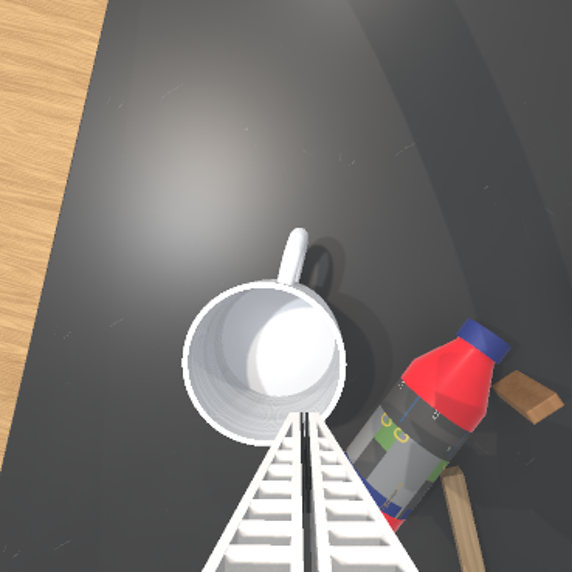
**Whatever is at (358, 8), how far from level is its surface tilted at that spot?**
Approx. 0°.

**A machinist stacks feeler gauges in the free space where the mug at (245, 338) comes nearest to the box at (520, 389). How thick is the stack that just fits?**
Approx. 104 mm.

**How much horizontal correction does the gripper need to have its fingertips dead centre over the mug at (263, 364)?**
Approx. 26 mm.

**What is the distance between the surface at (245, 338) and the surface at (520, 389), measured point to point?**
Approx. 178 mm.

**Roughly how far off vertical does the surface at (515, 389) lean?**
Approx. 0°.

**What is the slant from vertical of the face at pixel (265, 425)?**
Approx. 1°.

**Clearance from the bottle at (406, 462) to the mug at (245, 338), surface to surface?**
Approx. 33 mm.

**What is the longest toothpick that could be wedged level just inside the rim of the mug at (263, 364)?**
Approx. 82 mm.

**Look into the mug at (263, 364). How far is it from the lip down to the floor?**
Approx. 72 mm.

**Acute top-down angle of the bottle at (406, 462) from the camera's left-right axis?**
Approx. 54°.

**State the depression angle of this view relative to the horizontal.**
Approx. 84°.

